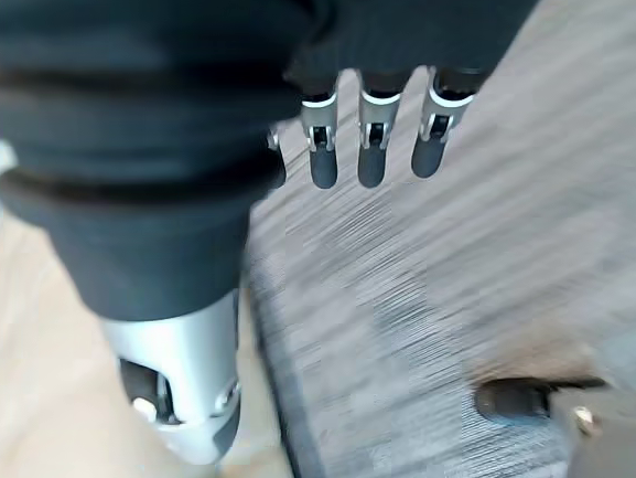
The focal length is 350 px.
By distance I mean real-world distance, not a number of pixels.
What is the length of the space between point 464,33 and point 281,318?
0.736 meters

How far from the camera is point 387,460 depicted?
618 millimetres

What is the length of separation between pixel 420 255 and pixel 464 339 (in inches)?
6.33

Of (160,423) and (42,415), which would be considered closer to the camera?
(160,423)

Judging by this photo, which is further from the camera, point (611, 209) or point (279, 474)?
point (279, 474)

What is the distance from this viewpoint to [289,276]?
0.771 metres

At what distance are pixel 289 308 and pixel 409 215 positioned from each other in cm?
31.9

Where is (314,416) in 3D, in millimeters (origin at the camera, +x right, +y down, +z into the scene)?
(-6, 359, 691)

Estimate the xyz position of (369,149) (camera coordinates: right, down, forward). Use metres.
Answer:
(0.028, -0.047, 0.188)

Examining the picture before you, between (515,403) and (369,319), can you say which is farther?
(369,319)

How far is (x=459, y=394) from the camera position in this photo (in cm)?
58.5

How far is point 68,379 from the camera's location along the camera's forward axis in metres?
0.489

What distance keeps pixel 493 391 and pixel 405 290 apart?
20.8 cm

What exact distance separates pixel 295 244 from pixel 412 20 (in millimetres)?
719

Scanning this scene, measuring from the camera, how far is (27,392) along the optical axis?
49.2 cm

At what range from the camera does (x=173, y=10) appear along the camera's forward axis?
3.7 centimetres

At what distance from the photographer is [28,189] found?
1.77 inches

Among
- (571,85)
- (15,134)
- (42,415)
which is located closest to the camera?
(15,134)

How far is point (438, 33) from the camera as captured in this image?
0.066 meters

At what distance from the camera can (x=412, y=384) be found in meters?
0.620

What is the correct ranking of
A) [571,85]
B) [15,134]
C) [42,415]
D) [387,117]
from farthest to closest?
[571,85] > [42,415] > [387,117] > [15,134]

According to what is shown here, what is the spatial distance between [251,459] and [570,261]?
0.626m

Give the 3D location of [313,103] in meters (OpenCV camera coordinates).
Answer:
(-0.002, -0.049, 0.127)
